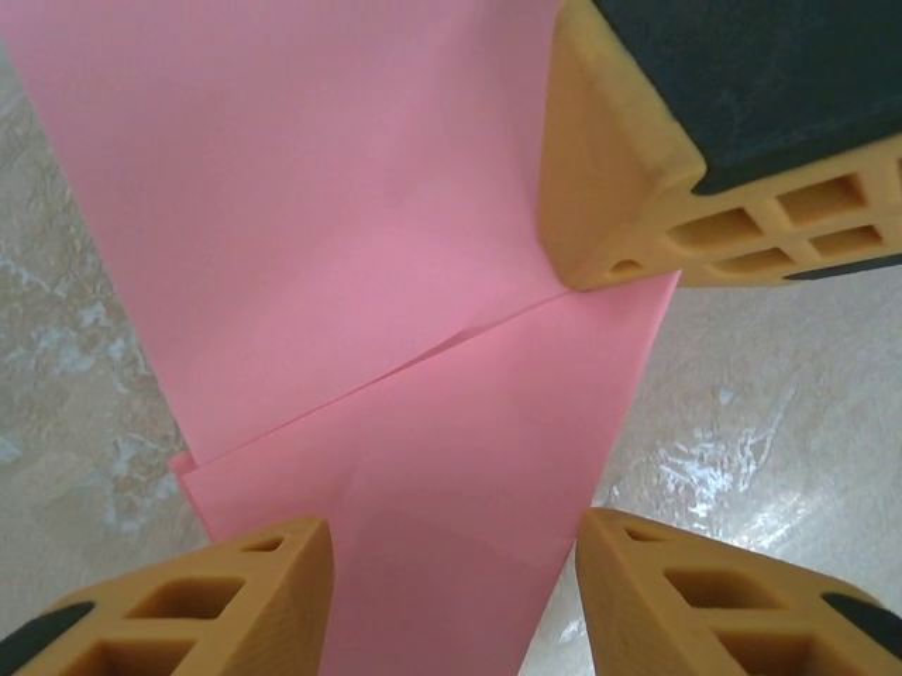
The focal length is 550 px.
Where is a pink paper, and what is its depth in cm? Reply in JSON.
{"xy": [453, 475], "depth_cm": 11.1}
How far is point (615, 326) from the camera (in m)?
0.104
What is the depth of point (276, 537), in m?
0.082
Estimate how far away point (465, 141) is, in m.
0.127
